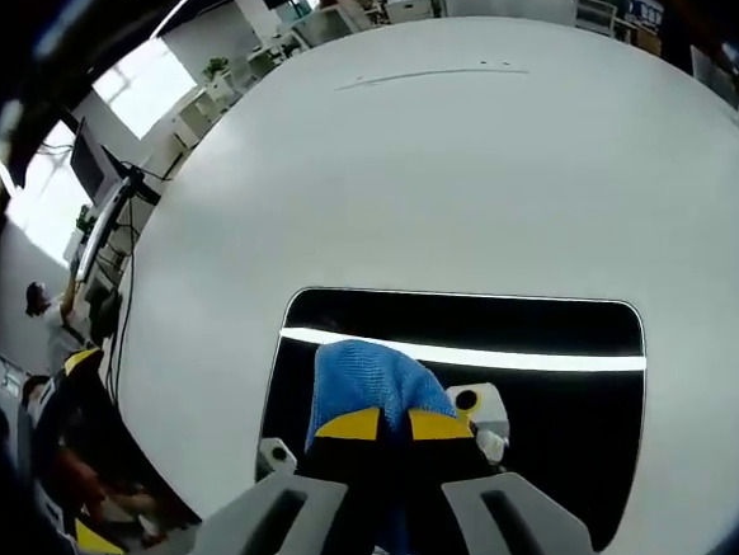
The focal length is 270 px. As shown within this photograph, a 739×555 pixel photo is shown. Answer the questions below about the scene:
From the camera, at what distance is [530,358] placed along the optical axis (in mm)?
116

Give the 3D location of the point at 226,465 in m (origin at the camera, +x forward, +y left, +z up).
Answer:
(0.146, 0.112, -0.142)

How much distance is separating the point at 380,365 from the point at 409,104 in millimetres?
294

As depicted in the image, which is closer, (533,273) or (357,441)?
(357,441)

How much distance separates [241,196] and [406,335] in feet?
0.86

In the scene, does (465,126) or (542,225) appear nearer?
(542,225)

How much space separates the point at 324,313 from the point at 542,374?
0.14 m

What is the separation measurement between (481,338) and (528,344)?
2.7 centimetres

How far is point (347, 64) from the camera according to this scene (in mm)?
436

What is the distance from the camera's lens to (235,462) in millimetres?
145

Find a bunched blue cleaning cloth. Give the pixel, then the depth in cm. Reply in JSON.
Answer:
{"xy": [365, 375], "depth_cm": 10.8}

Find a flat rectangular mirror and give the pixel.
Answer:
(555, 401)

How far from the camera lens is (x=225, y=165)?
1.189 feet

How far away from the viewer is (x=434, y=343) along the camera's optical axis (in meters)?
0.14

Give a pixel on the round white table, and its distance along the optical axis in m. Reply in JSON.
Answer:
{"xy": [467, 160], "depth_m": 0.197}

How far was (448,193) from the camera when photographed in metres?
0.19

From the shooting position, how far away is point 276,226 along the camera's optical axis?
0.767ft

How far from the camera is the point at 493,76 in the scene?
0.26 m

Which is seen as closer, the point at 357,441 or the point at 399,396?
the point at 357,441

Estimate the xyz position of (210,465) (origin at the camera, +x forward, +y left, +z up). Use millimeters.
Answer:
(149, 133, -151)
